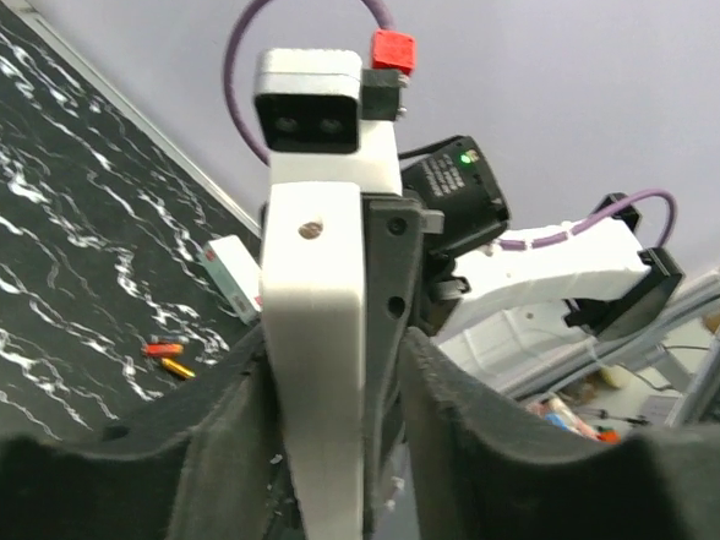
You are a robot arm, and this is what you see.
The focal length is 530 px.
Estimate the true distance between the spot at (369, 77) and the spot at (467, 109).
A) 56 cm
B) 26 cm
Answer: A) 56 cm
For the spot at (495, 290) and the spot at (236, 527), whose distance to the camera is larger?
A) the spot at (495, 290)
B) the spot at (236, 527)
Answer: A) the spot at (495, 290)
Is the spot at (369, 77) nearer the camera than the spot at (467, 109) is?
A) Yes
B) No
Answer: A) Yes
